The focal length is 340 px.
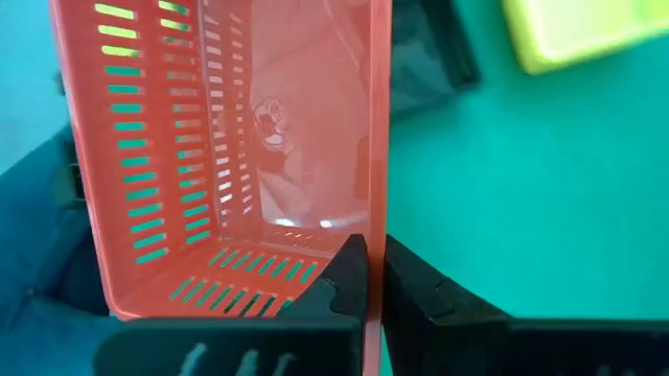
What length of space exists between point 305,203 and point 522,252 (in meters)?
0.225

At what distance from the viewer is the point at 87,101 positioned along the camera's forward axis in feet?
0.413

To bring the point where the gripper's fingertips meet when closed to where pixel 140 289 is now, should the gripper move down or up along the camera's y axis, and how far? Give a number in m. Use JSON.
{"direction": "down", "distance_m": 0.026}

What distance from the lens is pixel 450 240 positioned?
313mm

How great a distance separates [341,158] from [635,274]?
0.940 ft

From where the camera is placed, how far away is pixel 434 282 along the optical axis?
71 millimetres

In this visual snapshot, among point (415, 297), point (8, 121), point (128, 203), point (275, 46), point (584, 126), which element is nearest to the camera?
point (415, 297)

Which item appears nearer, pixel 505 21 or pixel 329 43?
pixel 329 43

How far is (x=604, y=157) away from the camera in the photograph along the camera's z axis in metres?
0.292

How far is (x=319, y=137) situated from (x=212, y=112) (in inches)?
2.36

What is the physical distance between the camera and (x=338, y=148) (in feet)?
0.542

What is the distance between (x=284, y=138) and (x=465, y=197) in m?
0.205

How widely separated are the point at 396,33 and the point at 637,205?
26.1 cm

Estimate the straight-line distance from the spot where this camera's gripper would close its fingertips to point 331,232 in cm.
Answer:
6.6

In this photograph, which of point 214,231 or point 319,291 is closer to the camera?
point 319,291

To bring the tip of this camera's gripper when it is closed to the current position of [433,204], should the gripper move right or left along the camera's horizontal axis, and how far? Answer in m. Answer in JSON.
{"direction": "right", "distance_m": 0.081}

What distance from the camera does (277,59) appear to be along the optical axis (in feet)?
0.550

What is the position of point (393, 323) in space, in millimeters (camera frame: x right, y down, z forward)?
(14, 32, 81)

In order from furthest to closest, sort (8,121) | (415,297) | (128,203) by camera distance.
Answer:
(8,121)
(128,203)
(415,297)

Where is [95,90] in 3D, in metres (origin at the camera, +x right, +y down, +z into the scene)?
(-0.092, -0.038, 0.128)

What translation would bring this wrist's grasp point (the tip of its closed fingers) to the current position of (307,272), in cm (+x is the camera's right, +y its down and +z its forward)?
(-2.4, 2.1, 5.4)

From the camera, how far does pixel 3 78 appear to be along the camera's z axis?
0.441 metres

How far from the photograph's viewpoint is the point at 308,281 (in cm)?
15.7

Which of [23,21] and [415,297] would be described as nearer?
[415,297]

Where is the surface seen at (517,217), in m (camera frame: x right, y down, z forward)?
(0.163, 0.025, 0.303)

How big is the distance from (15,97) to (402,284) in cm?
58.2

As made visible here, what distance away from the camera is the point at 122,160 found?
0.460ft
